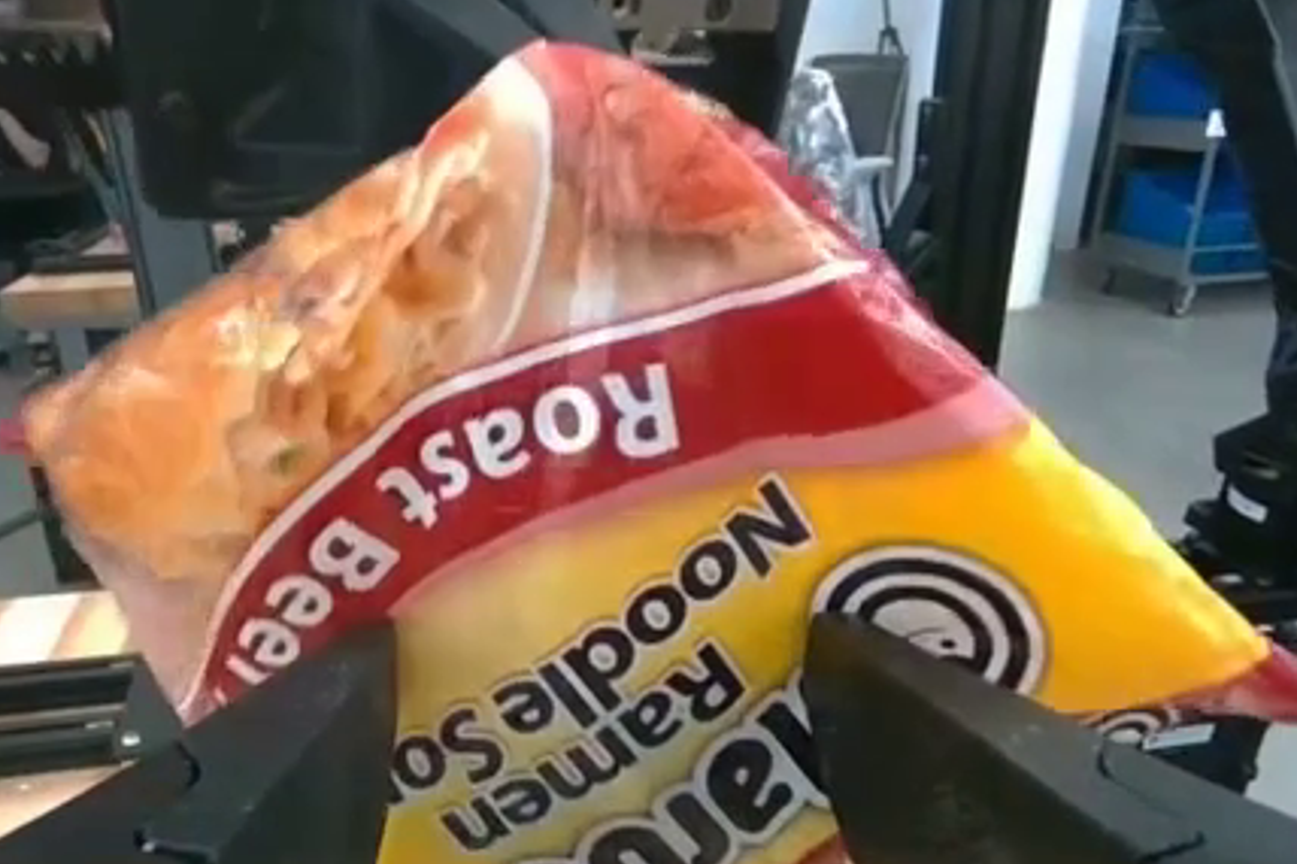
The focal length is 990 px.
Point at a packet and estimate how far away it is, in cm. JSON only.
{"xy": [565, 416], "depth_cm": 9.8}
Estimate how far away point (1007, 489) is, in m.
0.094
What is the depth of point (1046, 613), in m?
0.096
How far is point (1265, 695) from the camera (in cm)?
9.4
